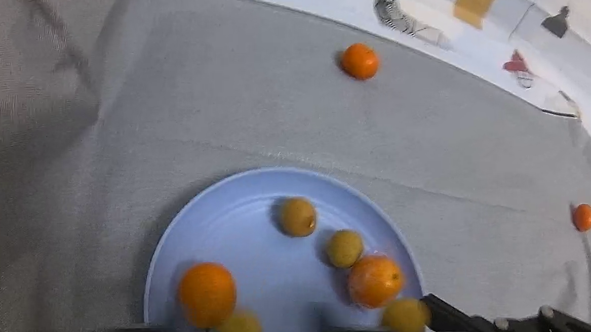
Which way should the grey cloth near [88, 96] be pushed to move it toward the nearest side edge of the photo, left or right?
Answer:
left
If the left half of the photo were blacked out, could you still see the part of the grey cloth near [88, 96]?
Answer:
no
